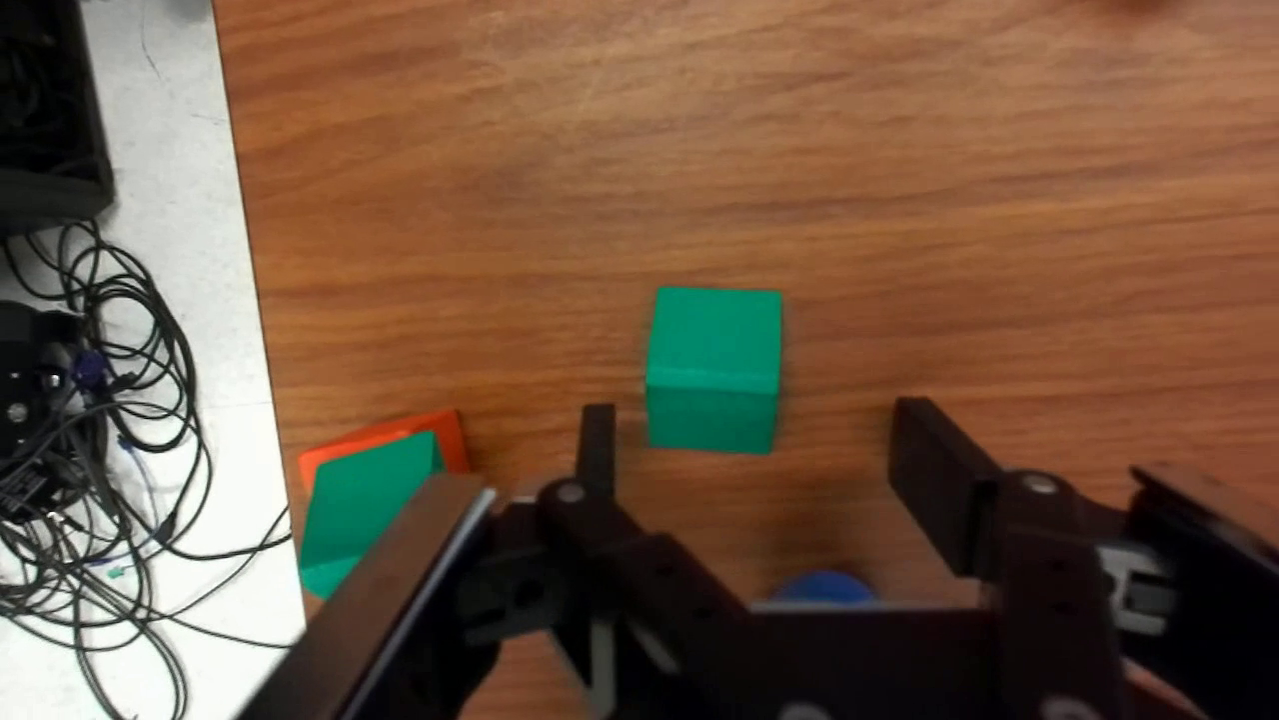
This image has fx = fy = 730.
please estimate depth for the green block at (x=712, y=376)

17.1 cm

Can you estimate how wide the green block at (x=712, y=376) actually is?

3.1 cm

